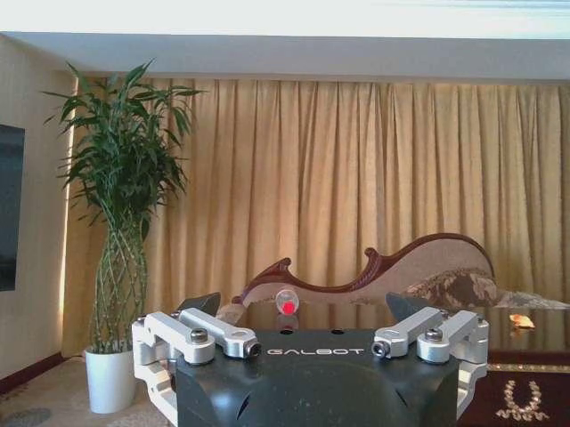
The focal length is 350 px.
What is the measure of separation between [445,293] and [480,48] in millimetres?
1575

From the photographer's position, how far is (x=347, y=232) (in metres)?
2.842

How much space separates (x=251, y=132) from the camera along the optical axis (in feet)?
9.557

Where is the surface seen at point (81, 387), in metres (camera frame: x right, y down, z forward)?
(-1.376, 1.135, 2.333)

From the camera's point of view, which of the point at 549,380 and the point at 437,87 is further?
the point at 437,87

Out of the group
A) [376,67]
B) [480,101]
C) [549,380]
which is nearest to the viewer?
[549,380]

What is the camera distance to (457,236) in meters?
2.331

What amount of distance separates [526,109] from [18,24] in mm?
3780

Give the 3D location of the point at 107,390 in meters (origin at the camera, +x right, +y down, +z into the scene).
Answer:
(-1.039, 1.002, 2.017)

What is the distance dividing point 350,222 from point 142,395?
6.189 ft

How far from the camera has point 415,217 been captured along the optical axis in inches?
114.15

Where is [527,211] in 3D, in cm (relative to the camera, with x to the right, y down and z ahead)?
(198.4, -6.0, 286.1)

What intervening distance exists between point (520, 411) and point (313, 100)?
2.641m

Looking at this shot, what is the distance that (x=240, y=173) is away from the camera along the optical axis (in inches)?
113.75

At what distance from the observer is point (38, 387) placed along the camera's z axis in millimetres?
2331

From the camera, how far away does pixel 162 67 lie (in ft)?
8.528

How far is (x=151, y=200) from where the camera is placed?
6.911ft

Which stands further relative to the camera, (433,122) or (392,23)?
(433,122)

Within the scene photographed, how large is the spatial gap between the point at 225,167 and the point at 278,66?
0.889 meters

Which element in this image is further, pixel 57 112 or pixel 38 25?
pixel 57 112

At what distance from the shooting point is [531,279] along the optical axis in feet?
9.046

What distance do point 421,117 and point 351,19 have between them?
1.180 meters

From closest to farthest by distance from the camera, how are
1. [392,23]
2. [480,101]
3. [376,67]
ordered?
[392,23], [376,67], [480,101]
